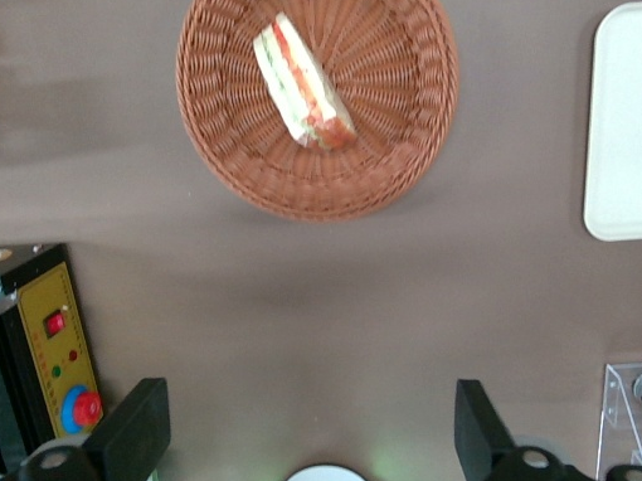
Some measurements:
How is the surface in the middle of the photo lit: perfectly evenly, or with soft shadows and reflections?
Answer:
With soft shadows and reflections
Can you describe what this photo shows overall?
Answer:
A woven brown basket holding a wrapped sandwich sits on a plain greyish surface, with part of a white tray to the right. At the lower left is a black device with a yellow panel and red buttons. Dark gripper fingers reach in from the bottom edge.
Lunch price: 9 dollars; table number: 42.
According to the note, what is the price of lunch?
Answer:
The price of lunch is 9 dollars.
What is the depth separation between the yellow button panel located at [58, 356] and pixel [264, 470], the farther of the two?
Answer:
4.8 inches.
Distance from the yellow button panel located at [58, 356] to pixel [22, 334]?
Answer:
2.9 inches.
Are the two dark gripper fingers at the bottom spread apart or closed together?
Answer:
Spread apart
